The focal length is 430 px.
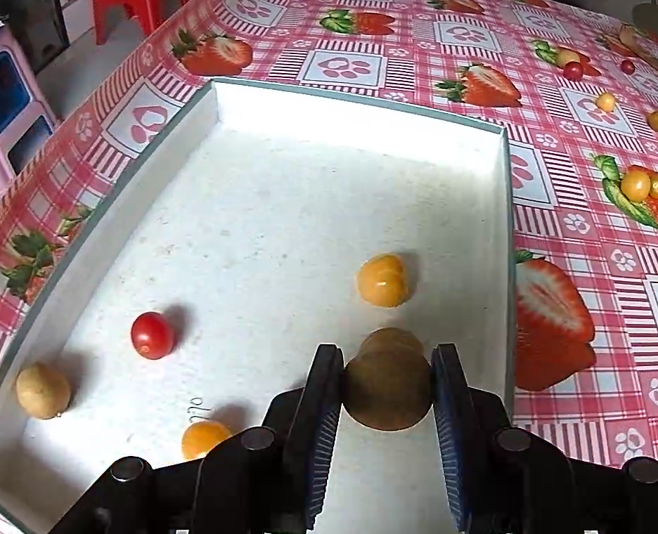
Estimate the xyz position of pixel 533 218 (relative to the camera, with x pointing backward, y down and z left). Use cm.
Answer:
(-25.3, -3.0, -13.0)

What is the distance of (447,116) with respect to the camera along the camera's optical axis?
0.848ft

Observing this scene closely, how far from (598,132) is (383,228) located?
0.24 metres

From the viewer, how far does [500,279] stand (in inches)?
7.72

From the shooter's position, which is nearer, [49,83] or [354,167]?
[354,167]

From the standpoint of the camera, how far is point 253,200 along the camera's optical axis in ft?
0.83

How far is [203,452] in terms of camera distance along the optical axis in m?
0.15

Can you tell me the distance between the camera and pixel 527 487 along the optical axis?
0.196 ft

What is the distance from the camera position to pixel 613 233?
24.7cm

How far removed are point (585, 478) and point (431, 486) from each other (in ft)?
0.35

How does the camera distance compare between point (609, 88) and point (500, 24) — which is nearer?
point (609, 88)

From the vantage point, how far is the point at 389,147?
28.0cm

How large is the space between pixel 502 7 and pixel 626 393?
56.3 centimetres

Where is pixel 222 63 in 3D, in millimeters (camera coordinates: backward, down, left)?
(-361, -184, 103)

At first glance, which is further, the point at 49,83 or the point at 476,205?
the point at 49,83

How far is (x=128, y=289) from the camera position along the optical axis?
21.2 centimetres

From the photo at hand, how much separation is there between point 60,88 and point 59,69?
0.20 metres

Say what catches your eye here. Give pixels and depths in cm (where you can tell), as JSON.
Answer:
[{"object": "yellow fruit", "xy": [384, 280], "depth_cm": 19.2}, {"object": "white tray", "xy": [363, 127], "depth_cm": 27.7}, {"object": "brown round fruit", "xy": [389, 395], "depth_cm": 10.7}, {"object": "orange fruit", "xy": [204, 438]}, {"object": "red cherry tomato", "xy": [152, 335], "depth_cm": 17.7}]
